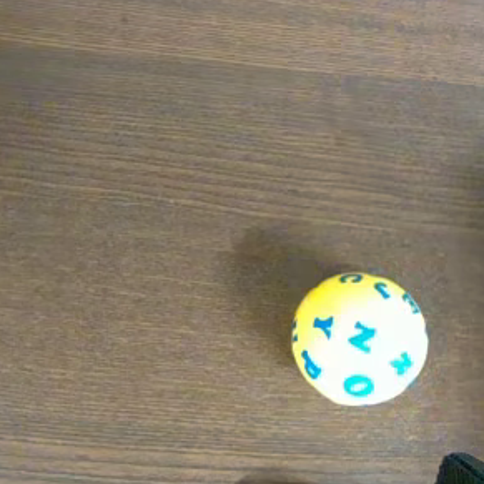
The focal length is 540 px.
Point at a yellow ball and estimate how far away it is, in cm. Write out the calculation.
Position in the image: (360, 338)
Endpoints: (291, 339), (426, 339)
Size in the image = 426 - 291 = 135 px
Real size ≈ 6.2 cm
Distance from the camera = focal length × real size / size in the image = 540 × 6.2 / 135 = 24.8 cm
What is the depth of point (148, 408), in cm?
30.0
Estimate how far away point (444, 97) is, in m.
0.346
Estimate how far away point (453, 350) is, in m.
0.308
